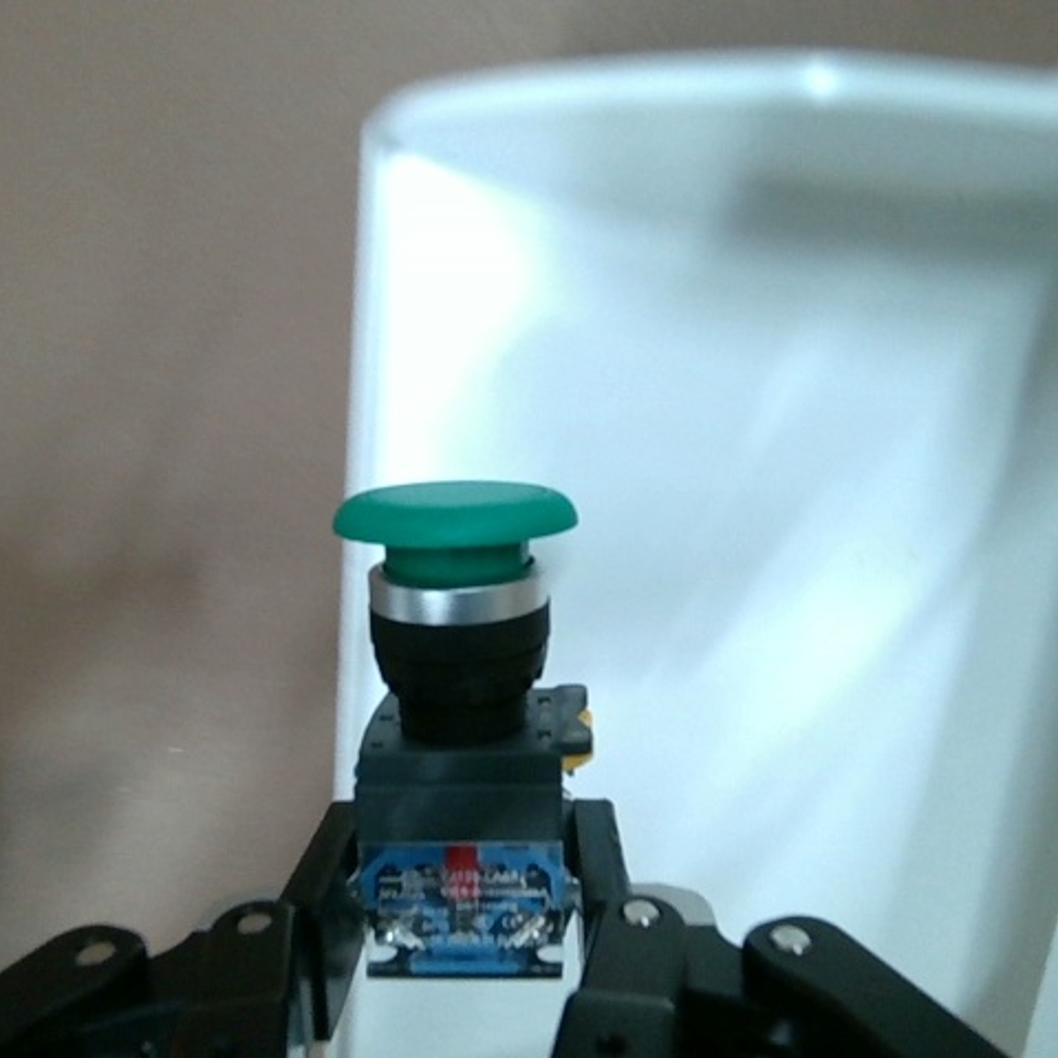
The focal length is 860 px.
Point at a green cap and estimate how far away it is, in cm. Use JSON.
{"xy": [455, 534], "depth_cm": 12.8}
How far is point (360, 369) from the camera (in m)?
0.27
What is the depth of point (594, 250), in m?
0.24
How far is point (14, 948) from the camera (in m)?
0.33
